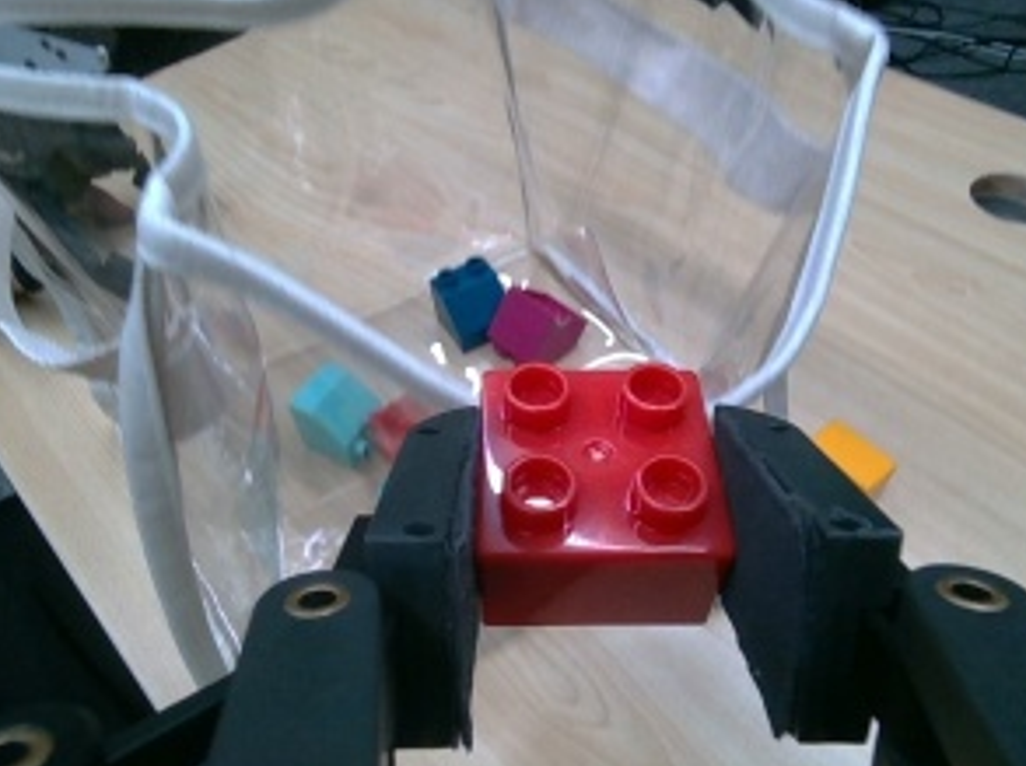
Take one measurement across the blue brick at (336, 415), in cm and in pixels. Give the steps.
True size ≈ 4.1 cm
Endpoints: (305, 383), (369, 448)
Size in the image = √((369 − 305)² + (448 − 383)²) = 91 px
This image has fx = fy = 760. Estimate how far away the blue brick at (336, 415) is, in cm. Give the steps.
Depth = focal length × true size / size in the image = 760 × 4.1 / 91 = 34.2 cm
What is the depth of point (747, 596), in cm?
8.7
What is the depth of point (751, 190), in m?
0.236
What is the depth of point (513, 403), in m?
0.105
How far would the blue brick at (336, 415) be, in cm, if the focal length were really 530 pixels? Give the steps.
Depth = focal length × true size / size in the image = 530 × 4.1 / 91 = 23.9 cm
